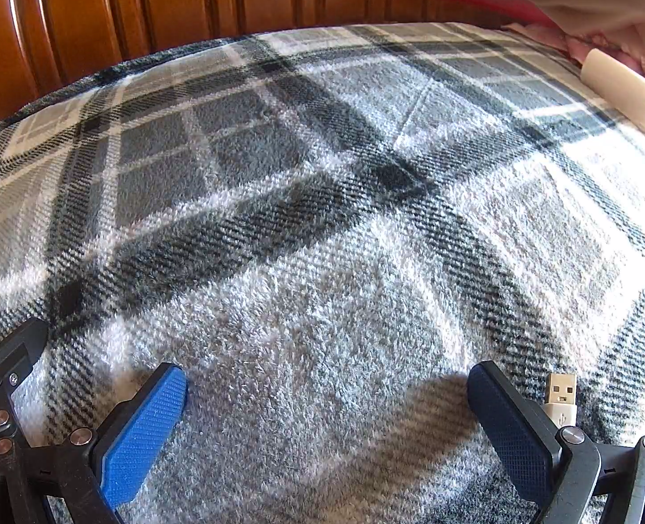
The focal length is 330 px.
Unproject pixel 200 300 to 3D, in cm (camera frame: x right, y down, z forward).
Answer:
(-4.7, 1.5, 12.1)

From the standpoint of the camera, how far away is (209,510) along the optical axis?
75mm

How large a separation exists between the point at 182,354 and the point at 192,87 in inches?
9.15

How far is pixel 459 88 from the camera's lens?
239mm

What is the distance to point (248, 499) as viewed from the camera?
78 millimetres

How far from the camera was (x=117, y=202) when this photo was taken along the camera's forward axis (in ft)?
0.518

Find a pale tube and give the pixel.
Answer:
[627,91]

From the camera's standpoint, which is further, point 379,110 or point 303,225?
point 379,110

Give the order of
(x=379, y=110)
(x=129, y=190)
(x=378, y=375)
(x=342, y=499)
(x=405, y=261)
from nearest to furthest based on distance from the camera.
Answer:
(x=342, y=499)
(x=378, y=375)
(x=405, y=261)
(x=129, y=190)
(x=379, y=110)

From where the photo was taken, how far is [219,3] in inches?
11.49

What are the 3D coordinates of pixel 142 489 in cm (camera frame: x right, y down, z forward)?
(-5.9, 7.3, 7.7)

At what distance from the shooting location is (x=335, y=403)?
0.319 ft

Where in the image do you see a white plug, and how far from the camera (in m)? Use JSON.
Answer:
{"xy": [559, 399], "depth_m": 0.090}

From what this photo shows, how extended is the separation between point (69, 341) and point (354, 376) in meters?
0.119

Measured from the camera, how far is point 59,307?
117 millimetres

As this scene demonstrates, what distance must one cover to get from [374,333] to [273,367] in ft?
0.120

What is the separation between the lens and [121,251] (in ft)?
0.451

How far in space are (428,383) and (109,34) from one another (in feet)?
1.468

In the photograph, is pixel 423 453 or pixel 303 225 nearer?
pixel 423 453
